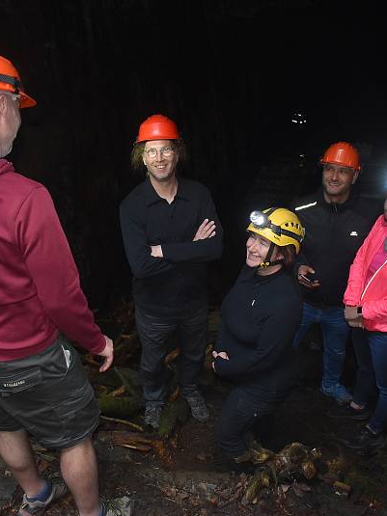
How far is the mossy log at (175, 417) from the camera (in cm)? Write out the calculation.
Edge pixels: (186, 401), (156, 434)
Real size: about 38.2 cm
Size in the image = sqrt((186 - 156)^2 + (434 - 401)^2) = 45 px
Focal length: about 470 px
Depth = focal length * real size / size in the image = 470 * 38.2 / 45 = 399.0 cm
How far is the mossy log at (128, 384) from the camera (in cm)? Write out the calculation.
Edge pixels: (124, 367), (138, 403)
Real size: about 35.8 cm
Size in the image = sqrt((138 - 124)^2 + (403 - 367)^2) = 39 px
Depth = focal length * real size / size in the image = 470 * 35.8 / 39 = 431.4 cm
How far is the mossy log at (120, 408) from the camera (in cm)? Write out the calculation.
Edge pixels: (98, 405), (142, 407)
Real size: about 37.6 cm
Size in the image = sqrt((142 - 98)^2 + (407 - 405)^2) = 44 px
Depth = focal length * real size / size in the image = 470 * 37.6 / 44 = 401.6 cm
